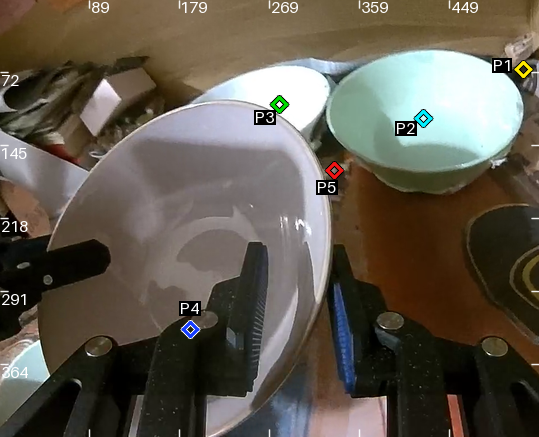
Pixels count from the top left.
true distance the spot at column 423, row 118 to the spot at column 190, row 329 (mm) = 264
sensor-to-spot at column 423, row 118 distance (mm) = 266
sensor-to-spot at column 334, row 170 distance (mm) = 274
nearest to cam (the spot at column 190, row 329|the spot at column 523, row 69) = spot at column 190, row 329
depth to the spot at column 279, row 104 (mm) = 327
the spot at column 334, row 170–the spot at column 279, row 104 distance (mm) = 100
